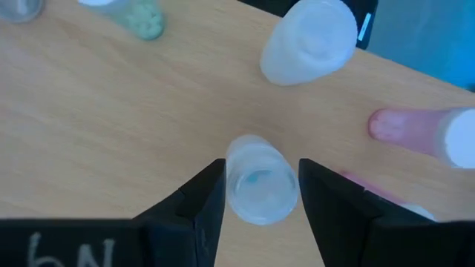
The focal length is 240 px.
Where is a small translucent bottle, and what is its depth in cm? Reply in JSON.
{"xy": [263, 190], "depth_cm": 8.8}
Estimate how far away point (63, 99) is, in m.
0.150
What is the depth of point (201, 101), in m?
0.154
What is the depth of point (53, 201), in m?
0.158
